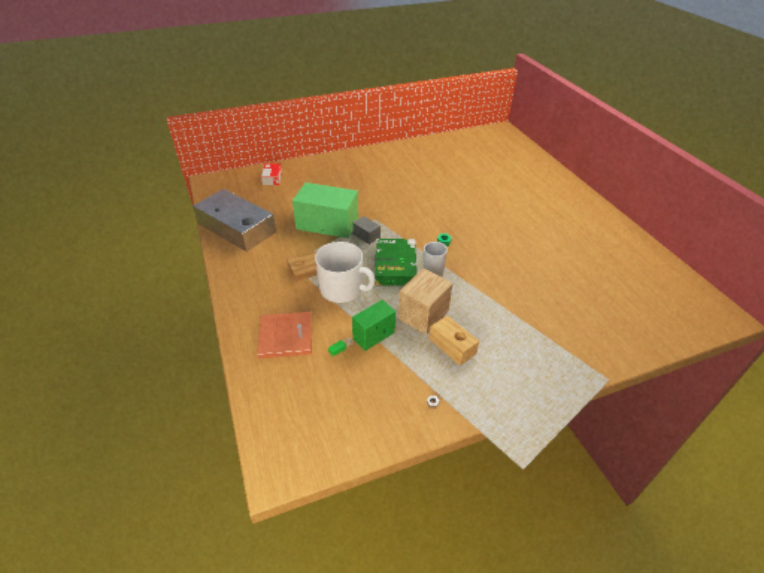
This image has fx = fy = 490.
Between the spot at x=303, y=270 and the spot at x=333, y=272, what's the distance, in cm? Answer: 10.9
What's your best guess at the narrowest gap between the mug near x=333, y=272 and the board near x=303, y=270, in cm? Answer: 1.0
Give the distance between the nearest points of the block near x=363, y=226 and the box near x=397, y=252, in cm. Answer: 1.9
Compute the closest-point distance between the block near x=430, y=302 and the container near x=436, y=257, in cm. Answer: 3.5
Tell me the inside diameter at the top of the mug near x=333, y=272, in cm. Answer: 8.0
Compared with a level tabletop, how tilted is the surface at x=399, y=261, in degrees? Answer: 0
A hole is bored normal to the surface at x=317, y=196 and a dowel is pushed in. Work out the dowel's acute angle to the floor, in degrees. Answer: 89
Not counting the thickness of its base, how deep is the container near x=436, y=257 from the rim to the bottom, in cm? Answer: 6.8
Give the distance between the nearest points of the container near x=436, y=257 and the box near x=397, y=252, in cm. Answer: 1.1
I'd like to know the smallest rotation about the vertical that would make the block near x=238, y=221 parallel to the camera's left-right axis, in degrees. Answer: 37
